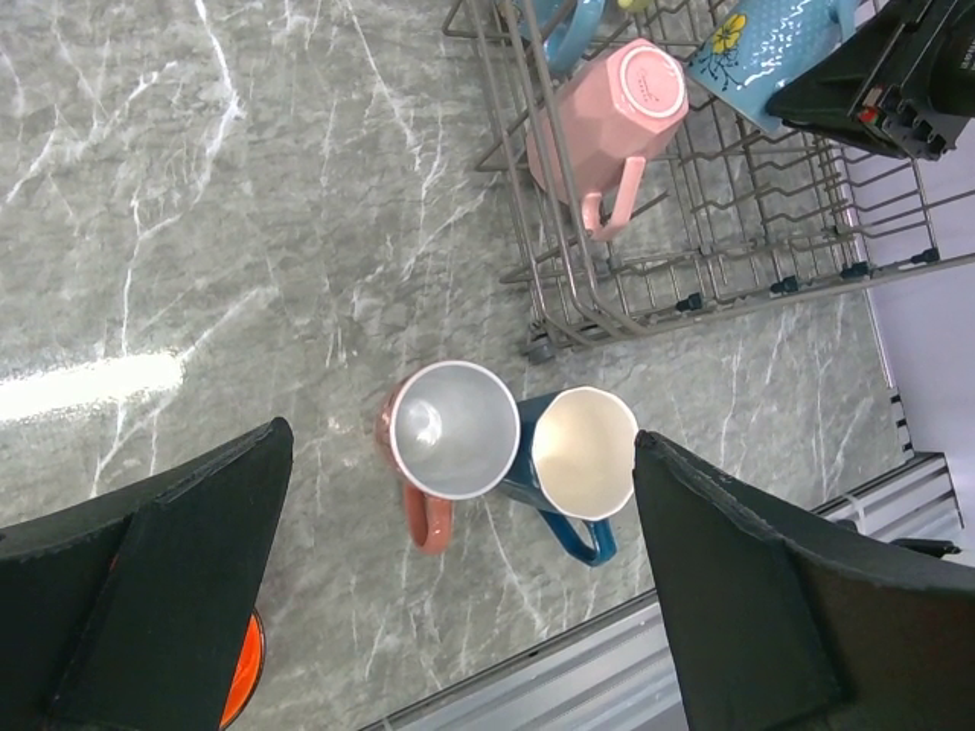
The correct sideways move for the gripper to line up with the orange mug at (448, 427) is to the left.
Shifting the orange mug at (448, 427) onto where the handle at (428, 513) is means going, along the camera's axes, 1 centimetre left, 5 centimetres down and 7 centimetres back.
